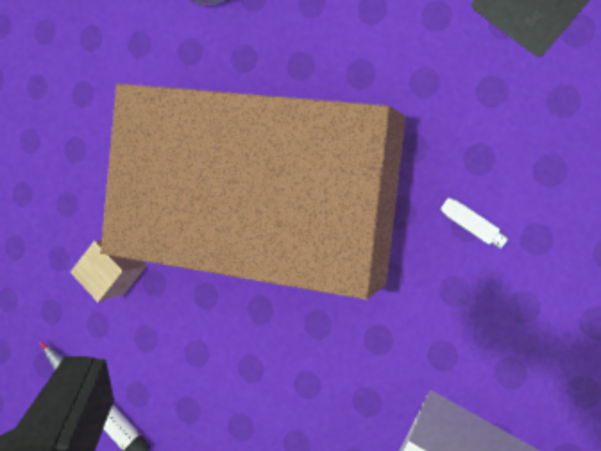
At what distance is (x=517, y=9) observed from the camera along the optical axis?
14.25 inches

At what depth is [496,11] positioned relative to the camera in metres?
0.366

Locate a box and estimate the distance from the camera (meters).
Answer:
(254, 187), 0.365 meters

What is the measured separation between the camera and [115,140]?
1.292 ft

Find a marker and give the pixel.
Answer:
(117, 421)

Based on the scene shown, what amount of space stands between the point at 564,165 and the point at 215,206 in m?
0.208

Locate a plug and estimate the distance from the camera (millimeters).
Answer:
[474,222], 374 millimeters

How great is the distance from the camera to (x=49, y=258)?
19.06 inches

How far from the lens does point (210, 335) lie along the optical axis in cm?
44.4

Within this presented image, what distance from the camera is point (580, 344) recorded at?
364 millimetres

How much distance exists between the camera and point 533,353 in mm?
373

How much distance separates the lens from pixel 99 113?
0.462 meters

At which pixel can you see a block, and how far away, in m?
(106,272), 0.433 m

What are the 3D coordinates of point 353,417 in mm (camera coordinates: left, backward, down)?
(-35, -413, 125)

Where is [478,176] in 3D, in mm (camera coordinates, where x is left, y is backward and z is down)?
(-109, -377, -30)
